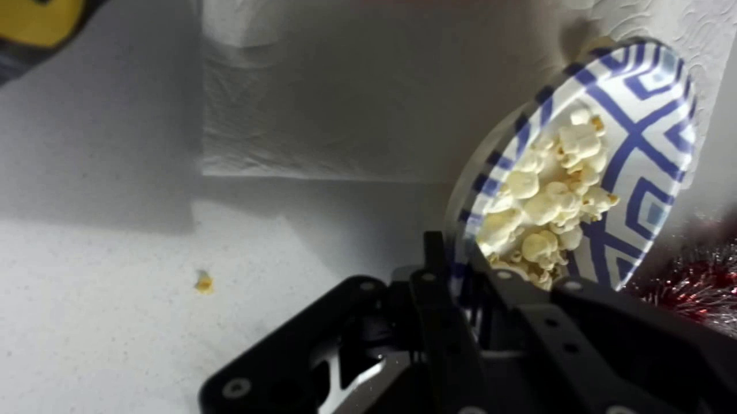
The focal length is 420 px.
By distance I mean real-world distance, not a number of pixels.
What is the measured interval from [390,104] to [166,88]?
74mm

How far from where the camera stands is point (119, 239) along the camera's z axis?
0.117 m

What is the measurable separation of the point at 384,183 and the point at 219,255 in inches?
2.55

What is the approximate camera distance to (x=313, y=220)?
14.8 cm

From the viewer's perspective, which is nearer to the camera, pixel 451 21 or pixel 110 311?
pixel 110 311

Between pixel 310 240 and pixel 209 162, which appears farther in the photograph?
pixel 310 240

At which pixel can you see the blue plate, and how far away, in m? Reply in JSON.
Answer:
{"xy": [645, 155], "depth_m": 0.186}

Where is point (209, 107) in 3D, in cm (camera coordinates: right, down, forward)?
(-4.6, -2.9, 12.0)

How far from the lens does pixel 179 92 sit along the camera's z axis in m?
0.115

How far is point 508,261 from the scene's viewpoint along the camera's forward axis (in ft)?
0.637

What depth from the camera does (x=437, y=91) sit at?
16.3 centimetres

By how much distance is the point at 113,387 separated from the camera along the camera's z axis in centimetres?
12.6

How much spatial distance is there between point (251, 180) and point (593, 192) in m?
0.154

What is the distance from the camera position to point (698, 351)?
0.095 meters

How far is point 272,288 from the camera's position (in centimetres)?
14.7

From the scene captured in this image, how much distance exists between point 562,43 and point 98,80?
187mm

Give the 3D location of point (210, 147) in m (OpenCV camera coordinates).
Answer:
(-0.047, -0.018, 0.123)
